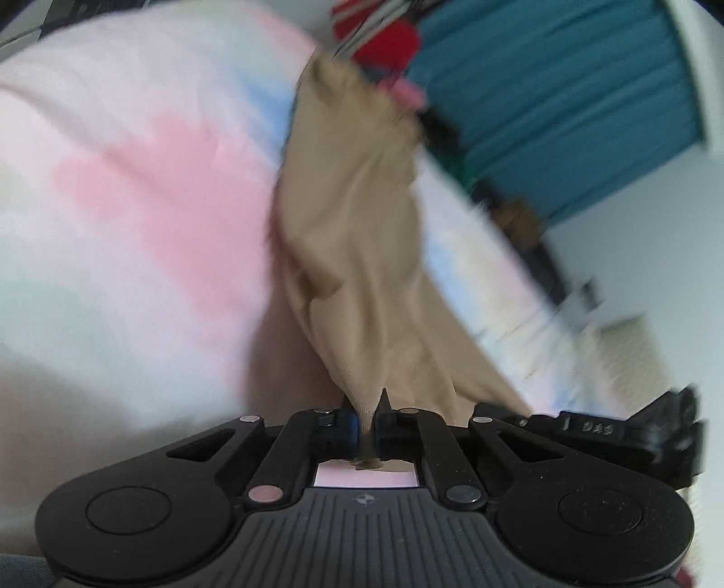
**Question:** The spot at pixel (225,291) closer than 10 cm to the lens?
**Answer:** No

**Question:** The spot at pixel (242,212) closer than 60 cm to the lens?
**Answer:** Yes

**Question:** The spot at pixel (584,337) closer than 95 cm to the lens?
**Answer:** No

**Question:** The spot at pixel (93,433) closer than 20 cm to the lens?
**Answer:** Yes

**Question:** The spot at pixel (512,172) closer than 70 cm to the lens?
**Answer:** No

